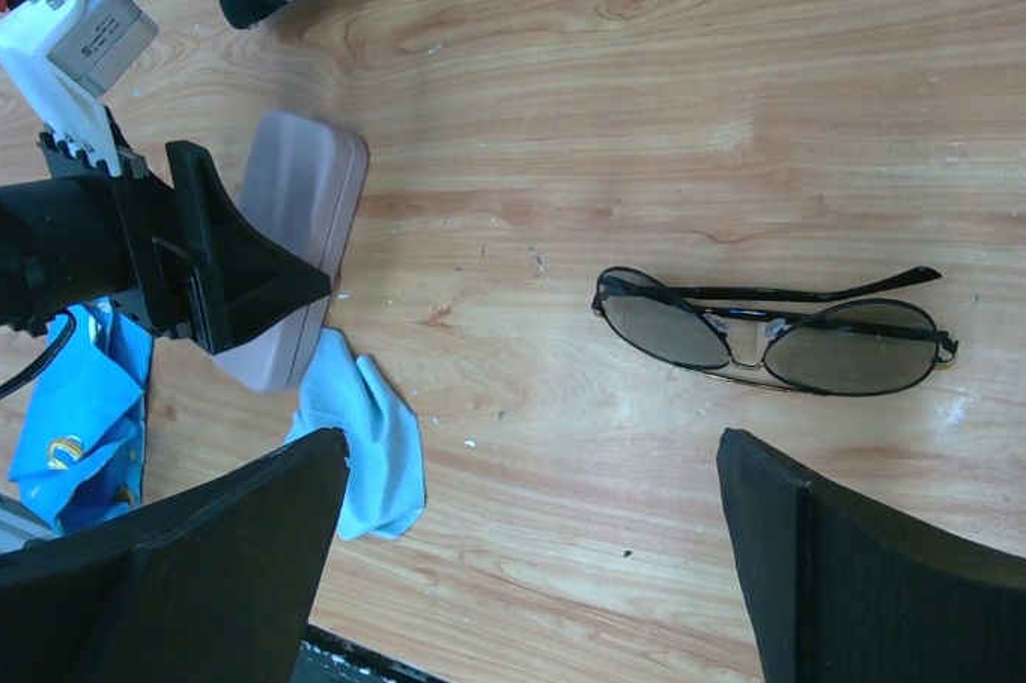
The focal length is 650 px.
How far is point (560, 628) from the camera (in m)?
0.33
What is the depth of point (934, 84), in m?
0.24
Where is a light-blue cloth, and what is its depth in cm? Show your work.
Pixel: (367, 435)
Edges: (311, 361), (408, 531)
Span in the image = √((408 - 311)² + (531 - 361)²) = 196 px
Real span ≈ 12.0 cm
Depth = focal length × real span / span in the image = 650 × 12.0 / 196 = 39.8 cm
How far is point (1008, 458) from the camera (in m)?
0.24
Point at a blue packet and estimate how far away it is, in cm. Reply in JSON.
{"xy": [75, 399], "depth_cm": 49.0}
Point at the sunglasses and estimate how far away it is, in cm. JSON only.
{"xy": [774, 324], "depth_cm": 25.4}
